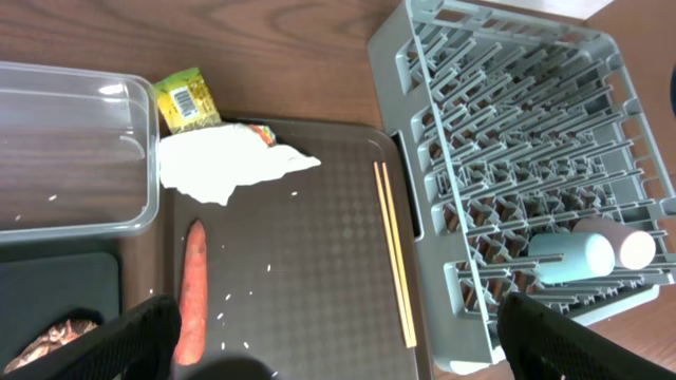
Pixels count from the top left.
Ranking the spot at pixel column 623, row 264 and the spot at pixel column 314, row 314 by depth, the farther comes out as the spot at pixel column 623, row 264.
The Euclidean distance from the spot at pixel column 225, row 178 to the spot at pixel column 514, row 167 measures 46 cm.
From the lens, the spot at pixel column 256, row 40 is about 45 cm away.
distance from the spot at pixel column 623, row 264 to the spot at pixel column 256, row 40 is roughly 59 cm
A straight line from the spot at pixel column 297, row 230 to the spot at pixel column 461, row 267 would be 20 cm long.
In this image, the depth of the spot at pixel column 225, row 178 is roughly 36 cm.
